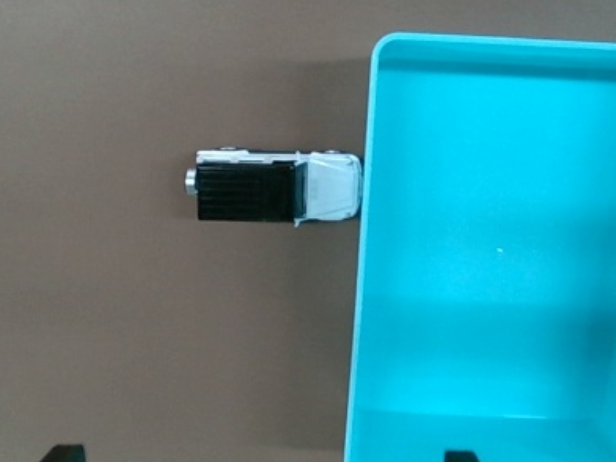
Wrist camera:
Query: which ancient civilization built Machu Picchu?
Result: The Inca built Machu Picchu in the 15th century.
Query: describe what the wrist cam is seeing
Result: A toy off-road vehicle with a black roof and a pale hood sits on a plain brown surface, its front end up against a bright blue plastic bin. The bin looks empty apart from a tiny light speck, and it runs out of frame on the right. Two dark tips, probably the gripper's fingers, show at the bottom edge.
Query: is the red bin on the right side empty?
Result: it's blue, not red, and looks empty
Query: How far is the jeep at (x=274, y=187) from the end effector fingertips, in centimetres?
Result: 28.6
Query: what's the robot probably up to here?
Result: probably putting the toy vehicle in the bin
